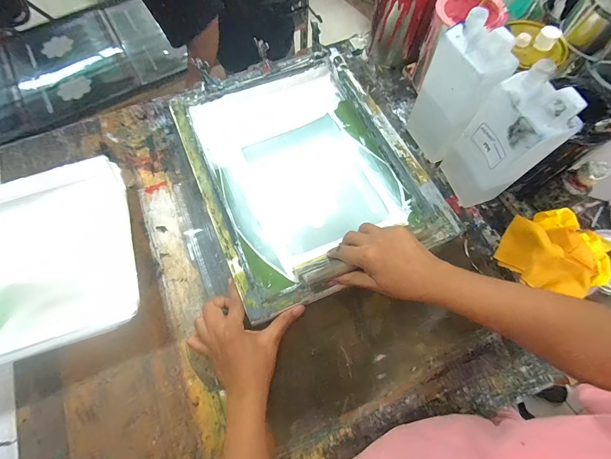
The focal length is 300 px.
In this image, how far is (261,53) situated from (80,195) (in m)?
0.41

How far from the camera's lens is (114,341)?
44.5 centimetres

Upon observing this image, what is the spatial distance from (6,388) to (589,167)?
864mm

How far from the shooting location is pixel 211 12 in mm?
687

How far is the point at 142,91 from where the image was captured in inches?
42.80

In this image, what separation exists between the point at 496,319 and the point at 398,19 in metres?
0.54

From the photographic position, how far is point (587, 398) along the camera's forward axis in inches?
10.80

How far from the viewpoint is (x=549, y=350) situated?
31.6cm

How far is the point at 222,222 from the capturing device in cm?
47.2

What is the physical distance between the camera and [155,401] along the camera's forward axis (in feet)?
1.36

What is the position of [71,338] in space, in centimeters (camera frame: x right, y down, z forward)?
(-33.4, 15.5, 42.5)

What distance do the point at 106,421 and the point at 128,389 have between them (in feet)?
0.14

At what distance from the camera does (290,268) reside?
48.2cm

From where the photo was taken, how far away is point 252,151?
572 mm

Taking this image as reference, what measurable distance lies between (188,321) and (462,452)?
375 mm

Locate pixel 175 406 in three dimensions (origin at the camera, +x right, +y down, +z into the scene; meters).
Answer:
(-0.180, 0.245, 0.412)

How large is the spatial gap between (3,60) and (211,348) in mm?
1567

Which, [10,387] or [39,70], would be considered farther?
[39,70]

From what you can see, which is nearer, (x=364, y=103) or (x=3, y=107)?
(x=364, y=103)

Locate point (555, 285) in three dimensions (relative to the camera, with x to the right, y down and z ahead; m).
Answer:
(0.342, 0.076, 0.408)

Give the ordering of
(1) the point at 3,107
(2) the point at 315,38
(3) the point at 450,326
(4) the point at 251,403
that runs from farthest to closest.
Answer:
(1) the point at 3,107, (2) the point at 315,38, (3) the point at 450,326, (4) the point at 251,403

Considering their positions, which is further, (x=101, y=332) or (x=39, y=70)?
(x=39, y=70)

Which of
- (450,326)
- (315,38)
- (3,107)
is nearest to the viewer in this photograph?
(450,326)
